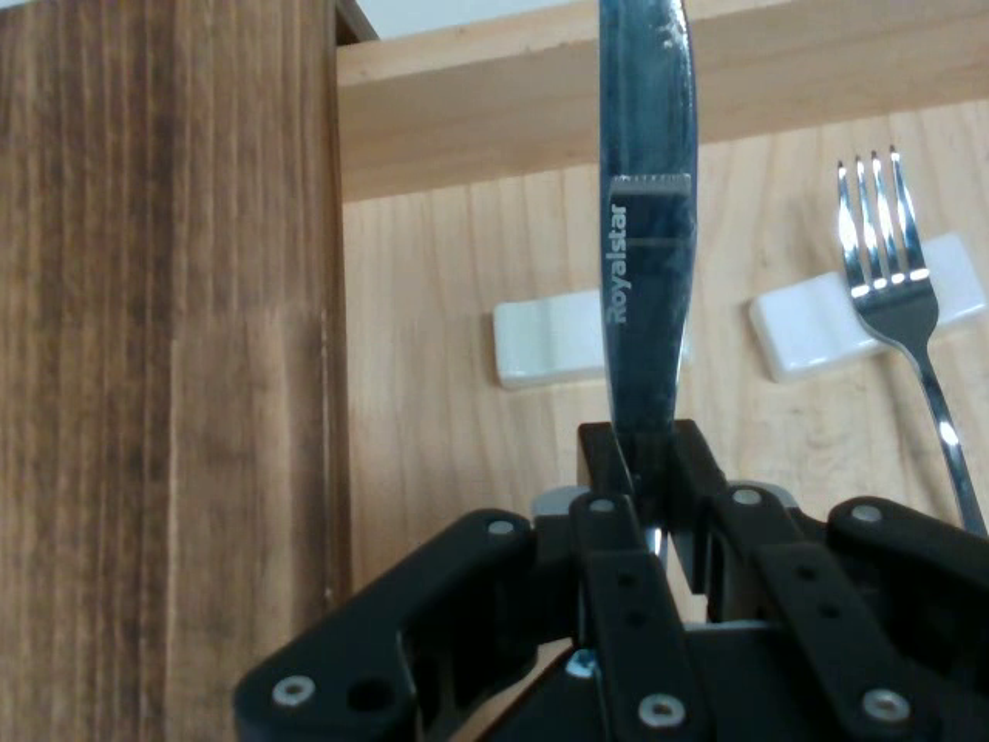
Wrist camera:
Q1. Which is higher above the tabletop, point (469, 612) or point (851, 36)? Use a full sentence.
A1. The one that's higher is point (469, 612).

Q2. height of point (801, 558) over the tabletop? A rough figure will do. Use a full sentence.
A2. Relative to the tabletop, the height of point (801, 558) is 0.22m.

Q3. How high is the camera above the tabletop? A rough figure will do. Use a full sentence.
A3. The camera is 0.35m above the tabletop.

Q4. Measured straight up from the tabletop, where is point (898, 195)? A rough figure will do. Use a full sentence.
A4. Relative to the tabletop, the height of point (898, 195) is 0.03m.

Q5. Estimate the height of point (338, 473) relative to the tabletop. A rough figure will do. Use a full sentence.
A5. Point (338, 473) is 0.10m above the tabletop.

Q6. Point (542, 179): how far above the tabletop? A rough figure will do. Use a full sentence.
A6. Relative to the tabletop, the height of point (542, 179) is 0.00m.

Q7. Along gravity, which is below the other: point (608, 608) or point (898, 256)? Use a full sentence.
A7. The one that's lower is point (898, 256).

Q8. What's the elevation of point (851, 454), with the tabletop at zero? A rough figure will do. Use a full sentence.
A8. Point (851, 454) is 0.00m above the tabletop.

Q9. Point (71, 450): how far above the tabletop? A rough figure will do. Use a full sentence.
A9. Point (71, 450) is 0.11m above the tabletop.

